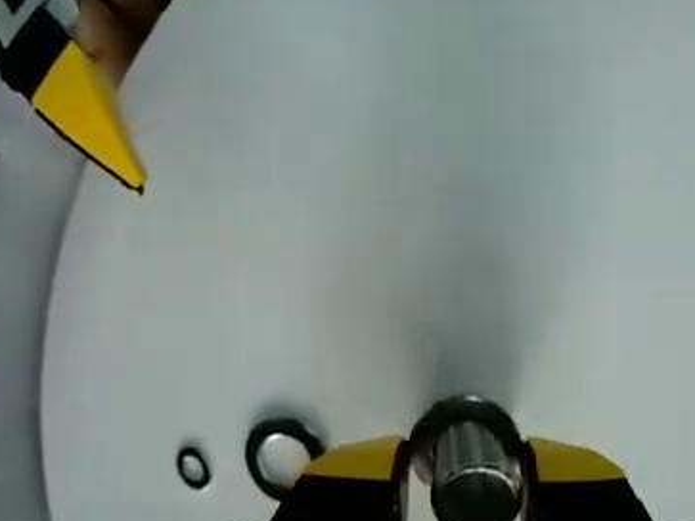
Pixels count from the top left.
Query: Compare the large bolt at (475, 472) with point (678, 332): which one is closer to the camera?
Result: the large bolt at (475, 472)
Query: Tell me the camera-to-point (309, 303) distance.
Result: 15.3 cm
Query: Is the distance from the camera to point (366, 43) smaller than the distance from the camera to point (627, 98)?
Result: no
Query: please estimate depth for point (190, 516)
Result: 14.5 cm
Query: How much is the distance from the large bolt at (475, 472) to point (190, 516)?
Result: 14.4 cm
